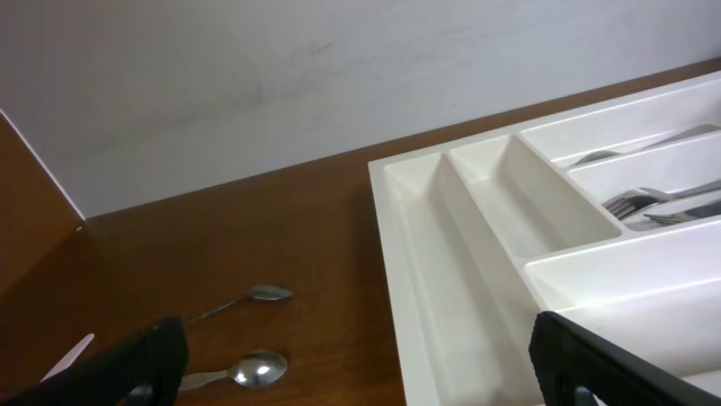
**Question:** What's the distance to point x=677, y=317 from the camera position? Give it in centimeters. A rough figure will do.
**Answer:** The camera is 24 cm from point x=677, y=317.

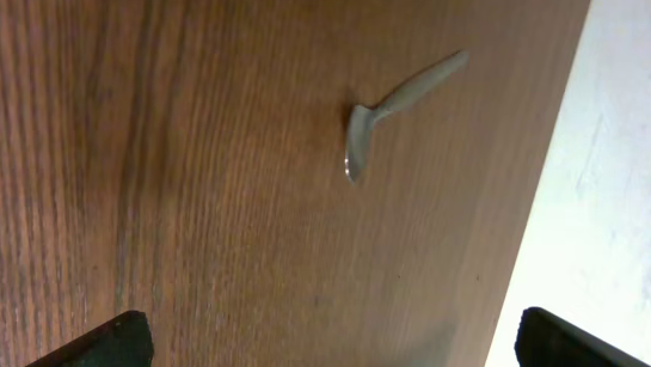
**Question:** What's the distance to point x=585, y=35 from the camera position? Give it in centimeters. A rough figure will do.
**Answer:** The camera is 36 cm from point x=585, y=35.

